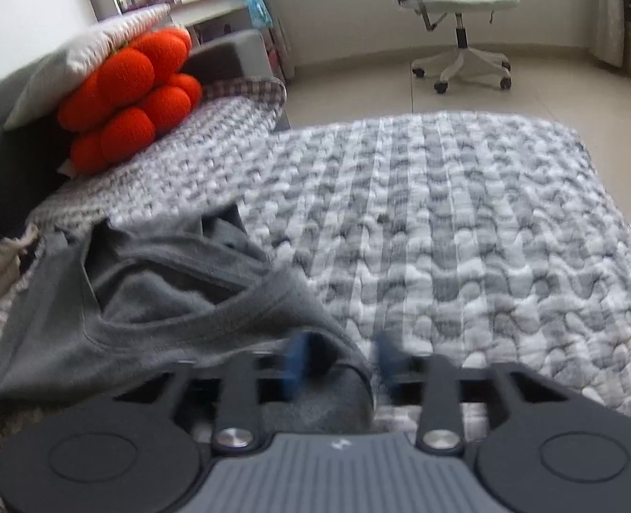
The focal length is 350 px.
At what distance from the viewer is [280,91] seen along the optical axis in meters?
0.793

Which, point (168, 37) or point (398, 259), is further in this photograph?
point (168, 37)

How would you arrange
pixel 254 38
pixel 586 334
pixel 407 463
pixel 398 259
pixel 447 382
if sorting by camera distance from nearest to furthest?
pixel 407 463
pixel 447 382
pixel 586 334
pixel 398 259
pixel 254 38

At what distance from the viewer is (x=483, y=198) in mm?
255

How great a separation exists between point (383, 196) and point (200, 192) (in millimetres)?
226

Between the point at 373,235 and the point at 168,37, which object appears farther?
the point at 168,37

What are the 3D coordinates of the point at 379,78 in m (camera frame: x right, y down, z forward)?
(0.351, -1.001, 1.784)

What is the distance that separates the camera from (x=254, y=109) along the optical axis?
0.782m

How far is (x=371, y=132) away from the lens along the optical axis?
38.8 centimetres

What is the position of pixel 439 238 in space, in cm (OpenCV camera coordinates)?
(8.7, -1.3, 24.0)

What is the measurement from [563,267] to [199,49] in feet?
3.171

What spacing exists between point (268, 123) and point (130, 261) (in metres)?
0.636

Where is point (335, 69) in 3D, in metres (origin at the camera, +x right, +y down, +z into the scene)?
(0.118, -1.235, 2.110)

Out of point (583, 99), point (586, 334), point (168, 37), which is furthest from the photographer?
point (583, 99)

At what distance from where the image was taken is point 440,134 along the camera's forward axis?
0.349 m

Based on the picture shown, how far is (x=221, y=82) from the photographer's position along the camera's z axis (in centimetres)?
82.0

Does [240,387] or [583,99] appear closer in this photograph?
[240,387]

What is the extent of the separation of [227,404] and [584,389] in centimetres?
17.5

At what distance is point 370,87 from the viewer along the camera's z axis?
5.566 ft

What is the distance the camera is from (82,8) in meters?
0.982

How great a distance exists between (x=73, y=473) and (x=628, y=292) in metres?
0.277

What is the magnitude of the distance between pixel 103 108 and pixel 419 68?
1617 mm

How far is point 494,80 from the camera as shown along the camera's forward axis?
1.444 m
